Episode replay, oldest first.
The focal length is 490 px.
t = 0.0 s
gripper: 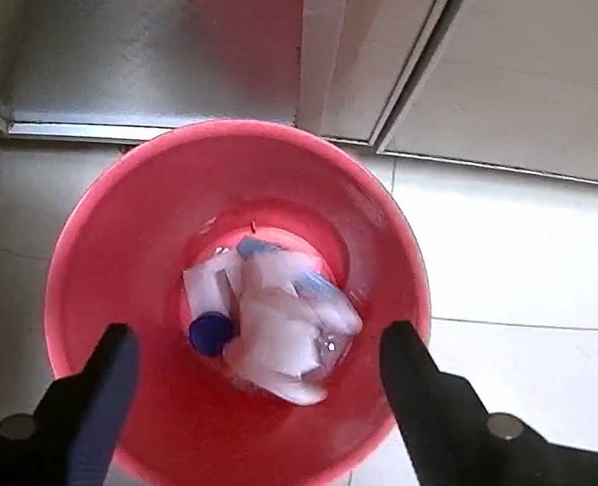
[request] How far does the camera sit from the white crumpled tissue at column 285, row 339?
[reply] around 0.374 metres
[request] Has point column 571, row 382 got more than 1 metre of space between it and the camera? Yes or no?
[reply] no
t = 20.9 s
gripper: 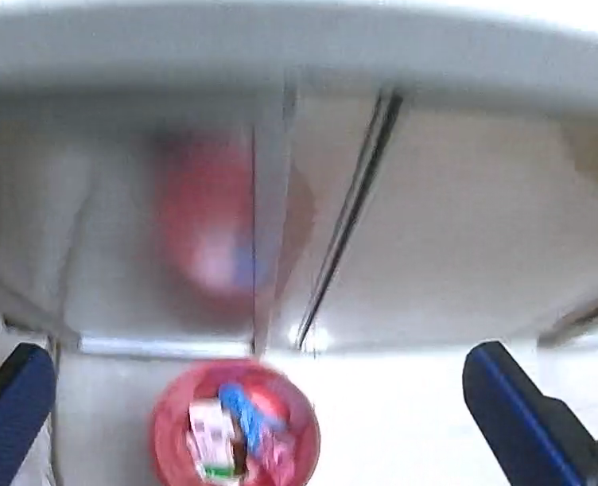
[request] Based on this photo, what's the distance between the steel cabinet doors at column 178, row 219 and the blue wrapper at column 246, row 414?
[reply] around 0.450 metres
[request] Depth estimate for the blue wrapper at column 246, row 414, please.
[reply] around 0.695 metres
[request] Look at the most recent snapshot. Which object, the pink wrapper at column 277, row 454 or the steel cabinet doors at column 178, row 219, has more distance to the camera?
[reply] the pink wrapper
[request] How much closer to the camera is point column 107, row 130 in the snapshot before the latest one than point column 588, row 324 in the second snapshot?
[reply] 0.338 metres
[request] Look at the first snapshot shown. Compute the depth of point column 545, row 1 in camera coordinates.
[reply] around 0.183 metres
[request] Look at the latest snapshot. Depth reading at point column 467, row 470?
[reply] around 0.799 metres
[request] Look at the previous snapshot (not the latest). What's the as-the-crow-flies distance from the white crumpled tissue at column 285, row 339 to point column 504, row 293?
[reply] around 0.254 metres
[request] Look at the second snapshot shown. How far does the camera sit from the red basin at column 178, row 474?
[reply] around 0.615 metres
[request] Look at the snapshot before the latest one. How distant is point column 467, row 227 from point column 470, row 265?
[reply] around 0.040 metres
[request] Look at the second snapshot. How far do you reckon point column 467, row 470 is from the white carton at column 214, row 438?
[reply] around 0.472 metres
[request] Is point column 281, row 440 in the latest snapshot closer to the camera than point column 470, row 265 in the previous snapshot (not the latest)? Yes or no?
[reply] no
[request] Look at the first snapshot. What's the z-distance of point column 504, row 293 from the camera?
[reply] around 0.484 metres
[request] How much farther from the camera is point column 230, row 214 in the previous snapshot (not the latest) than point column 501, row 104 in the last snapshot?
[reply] 0.232 metres
